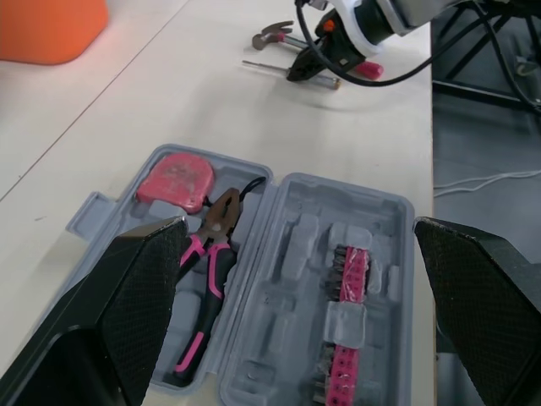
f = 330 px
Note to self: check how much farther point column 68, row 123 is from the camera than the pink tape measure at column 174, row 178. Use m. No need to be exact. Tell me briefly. Roughly 0.08 meters farther from the camera.
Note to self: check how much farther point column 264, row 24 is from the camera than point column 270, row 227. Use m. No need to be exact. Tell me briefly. Roughly 0.24 meters farther from the camera.
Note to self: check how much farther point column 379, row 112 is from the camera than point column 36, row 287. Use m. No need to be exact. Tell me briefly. Roughly 0.14 meters farther from the camera.
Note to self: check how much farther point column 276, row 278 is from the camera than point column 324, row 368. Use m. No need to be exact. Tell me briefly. Roughly 0.04 meters farther from the camera.
